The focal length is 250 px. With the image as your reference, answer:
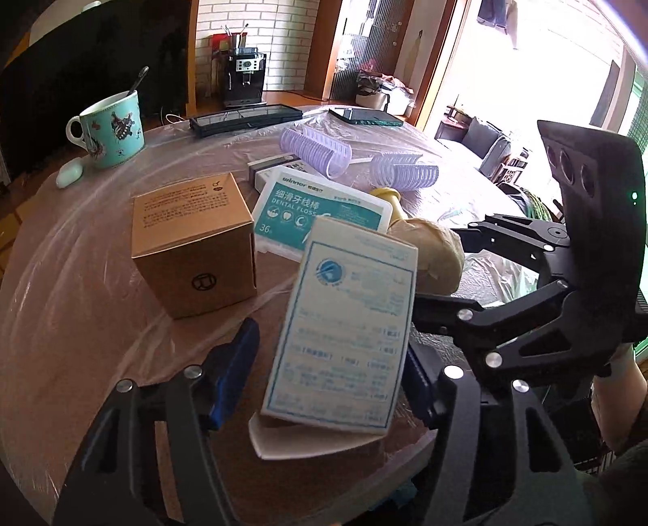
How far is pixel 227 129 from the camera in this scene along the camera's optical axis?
0.270 m

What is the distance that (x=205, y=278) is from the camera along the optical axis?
109 mm

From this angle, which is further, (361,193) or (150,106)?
(150,106)

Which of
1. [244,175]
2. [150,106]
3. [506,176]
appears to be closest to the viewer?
[244,175]

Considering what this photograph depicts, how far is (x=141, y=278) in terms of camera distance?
13.3 centimetres

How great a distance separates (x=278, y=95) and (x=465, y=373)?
1743 millimetres

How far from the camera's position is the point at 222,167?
222 mm

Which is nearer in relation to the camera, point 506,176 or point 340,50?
point 340,50

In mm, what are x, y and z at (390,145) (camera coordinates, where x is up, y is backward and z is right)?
(176, -330, 103)

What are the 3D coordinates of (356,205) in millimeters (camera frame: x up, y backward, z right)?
(35, -146, 21)

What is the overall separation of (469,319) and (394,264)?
0.043 m

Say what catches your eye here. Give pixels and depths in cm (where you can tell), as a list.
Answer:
- dental floss box (324, 210)
- brown cardboard box (195, 242): 9.2 cm

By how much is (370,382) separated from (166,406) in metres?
0.066

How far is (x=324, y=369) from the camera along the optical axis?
0.240 feet

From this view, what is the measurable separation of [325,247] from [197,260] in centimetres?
5.6

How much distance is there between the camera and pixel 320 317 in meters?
0.080

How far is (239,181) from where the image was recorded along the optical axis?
0.211 m

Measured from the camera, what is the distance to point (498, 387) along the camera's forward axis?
6.2cm
